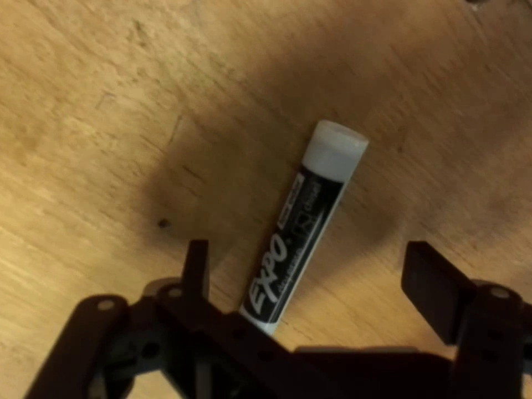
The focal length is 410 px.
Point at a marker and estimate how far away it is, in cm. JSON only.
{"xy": [337, 146], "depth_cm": 12.7}
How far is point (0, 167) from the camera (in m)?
0.146
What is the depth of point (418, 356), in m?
0.095
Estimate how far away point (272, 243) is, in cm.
14.6
